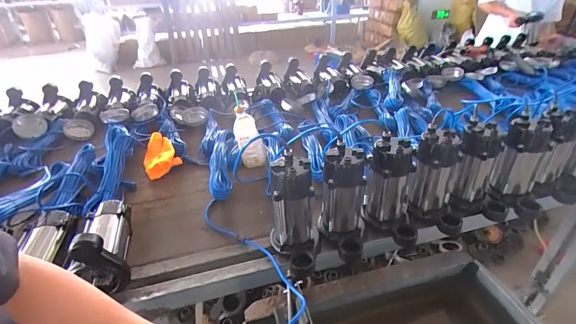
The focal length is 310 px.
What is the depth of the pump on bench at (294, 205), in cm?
69.1
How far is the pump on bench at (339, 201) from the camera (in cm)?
72.0
